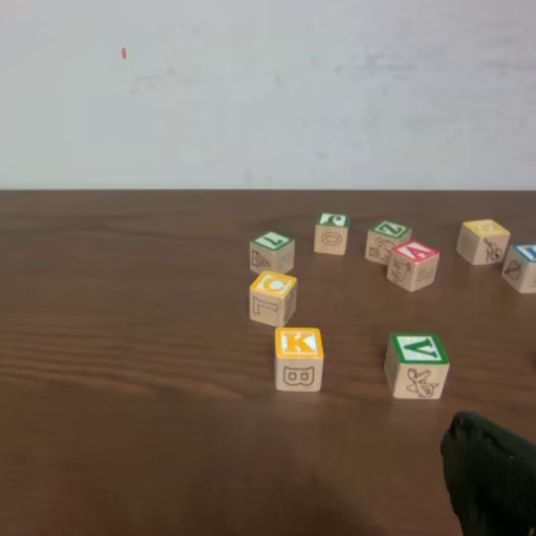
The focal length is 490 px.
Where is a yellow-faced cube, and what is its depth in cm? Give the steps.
Pixel: (300, 352)
Opposite edges: (300, 328), (300, 390)
Size in pixels = 390 - 328 = 62 px
Real size ≈ 4.1 cm
Depth = focal length × real size / size in pixels = 490 × 4.1 / 62 = 32.4 cm
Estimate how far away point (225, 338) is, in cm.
37.2
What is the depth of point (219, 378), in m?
0.337
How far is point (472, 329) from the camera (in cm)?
36.5
